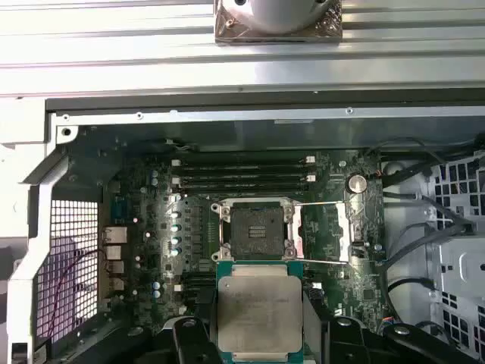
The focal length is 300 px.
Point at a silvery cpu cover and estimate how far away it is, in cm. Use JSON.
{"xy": [243, 20], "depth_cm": 36.4}
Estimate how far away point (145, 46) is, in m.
0.383
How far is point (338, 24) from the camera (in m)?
0.367
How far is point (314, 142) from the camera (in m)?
0.316
